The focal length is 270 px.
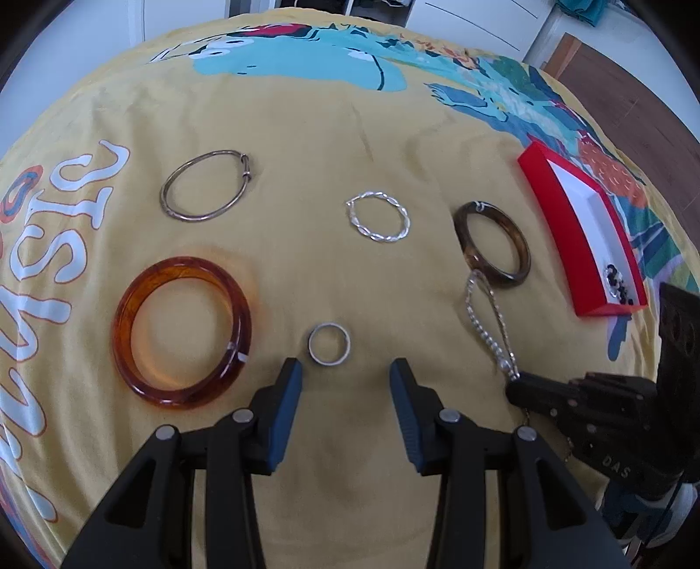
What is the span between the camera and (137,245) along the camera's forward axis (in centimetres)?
12.2

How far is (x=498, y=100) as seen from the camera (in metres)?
0.381

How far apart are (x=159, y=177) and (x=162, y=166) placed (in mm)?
13

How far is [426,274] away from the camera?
0.154 metres

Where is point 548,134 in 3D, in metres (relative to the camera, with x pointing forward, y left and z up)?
(0.390, -0.453, 0.361)

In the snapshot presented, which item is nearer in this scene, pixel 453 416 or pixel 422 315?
pixel 453 416

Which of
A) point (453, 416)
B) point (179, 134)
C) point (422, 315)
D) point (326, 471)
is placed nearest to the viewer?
point (453, 416)

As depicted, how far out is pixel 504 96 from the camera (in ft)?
1.393

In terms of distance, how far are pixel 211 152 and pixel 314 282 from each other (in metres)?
0.136

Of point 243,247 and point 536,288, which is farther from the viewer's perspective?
point 536,288

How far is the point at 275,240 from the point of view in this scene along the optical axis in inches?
5.61

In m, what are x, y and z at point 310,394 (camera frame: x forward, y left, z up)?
(0.112, 0.016, -0.044)

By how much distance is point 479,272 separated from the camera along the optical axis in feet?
0.543

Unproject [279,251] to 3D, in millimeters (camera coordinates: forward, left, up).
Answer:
(140, 36, 23)

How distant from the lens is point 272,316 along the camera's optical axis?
0.408ft

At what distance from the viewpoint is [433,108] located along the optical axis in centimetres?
26.0

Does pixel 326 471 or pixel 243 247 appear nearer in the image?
pixel 326 471

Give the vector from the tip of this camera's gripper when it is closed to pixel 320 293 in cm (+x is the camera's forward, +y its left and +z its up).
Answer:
(0.4, 1.3, 3.6)

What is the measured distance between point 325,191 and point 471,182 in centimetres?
13.5

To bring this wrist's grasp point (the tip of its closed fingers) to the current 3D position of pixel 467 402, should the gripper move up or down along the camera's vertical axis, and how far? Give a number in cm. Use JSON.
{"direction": "down", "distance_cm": 2.3}

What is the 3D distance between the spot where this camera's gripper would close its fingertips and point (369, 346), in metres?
0.015

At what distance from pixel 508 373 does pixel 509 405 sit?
0.066 feet

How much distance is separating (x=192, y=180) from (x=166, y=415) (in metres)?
0.147

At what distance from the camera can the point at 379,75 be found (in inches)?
11.17

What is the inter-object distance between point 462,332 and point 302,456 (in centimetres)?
10.7

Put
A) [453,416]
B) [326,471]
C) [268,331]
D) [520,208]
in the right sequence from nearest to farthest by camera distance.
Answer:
[453,416], [326,471], [268,331], [520,208]

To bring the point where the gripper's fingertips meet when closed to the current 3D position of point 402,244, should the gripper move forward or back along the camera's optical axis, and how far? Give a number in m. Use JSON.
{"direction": "forward", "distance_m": 0.028}
